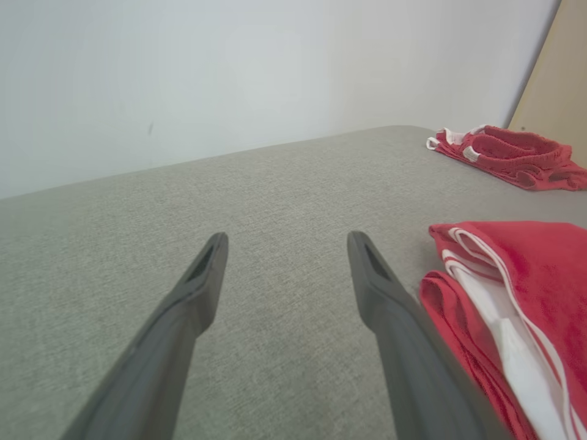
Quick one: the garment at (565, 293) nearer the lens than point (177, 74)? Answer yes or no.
Yes.
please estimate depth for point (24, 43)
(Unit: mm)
About 348mm.
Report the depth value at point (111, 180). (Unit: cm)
About 30.4cm.
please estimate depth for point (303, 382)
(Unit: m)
About 0.139m.
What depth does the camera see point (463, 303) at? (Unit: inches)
About 7.0in.
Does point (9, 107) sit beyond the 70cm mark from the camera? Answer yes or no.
No.
